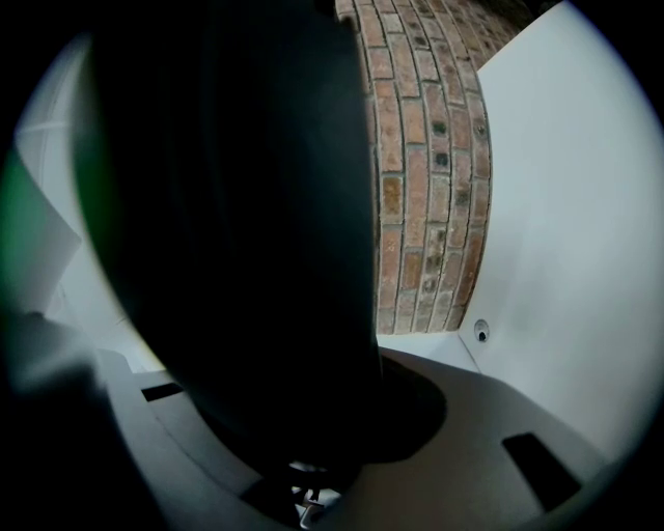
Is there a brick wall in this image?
yes
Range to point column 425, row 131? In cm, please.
30.0
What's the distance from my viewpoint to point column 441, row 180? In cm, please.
34.2
